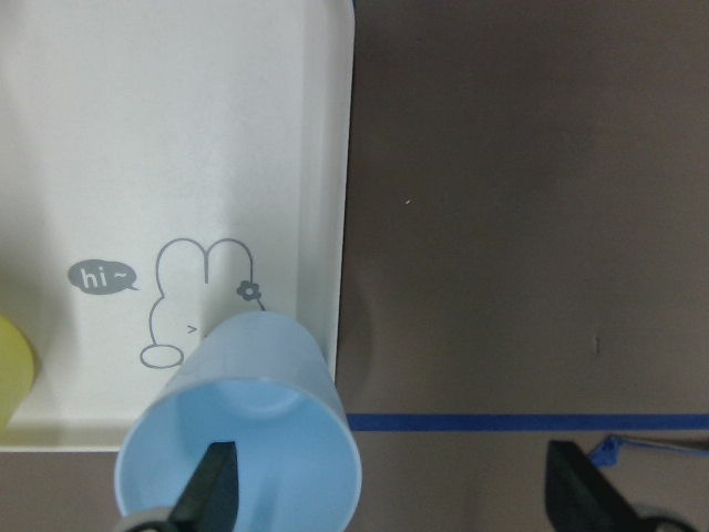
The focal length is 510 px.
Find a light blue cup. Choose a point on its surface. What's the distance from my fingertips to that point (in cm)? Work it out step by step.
Where the fingertips would meet: at (396, 452), depth ~ 16.0 cm
Light blue cup: at (255, 410), depth ~ 23.3 cm
Forward = object depth - fingertip depth = 23.3 - 16.0 = 7.3 cm
Right of the fingertips ~ -5.9 cm
Down from the fingertips ~ 0.8 cm
Total distance = sqrt(forward**2 + right**2 + down**2) = sqrt(7.3**2 + (-5.9)**2 + 0.8**2) = 9.4 cm
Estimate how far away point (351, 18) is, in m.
0.195
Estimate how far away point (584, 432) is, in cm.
26.6
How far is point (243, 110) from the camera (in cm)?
20.3
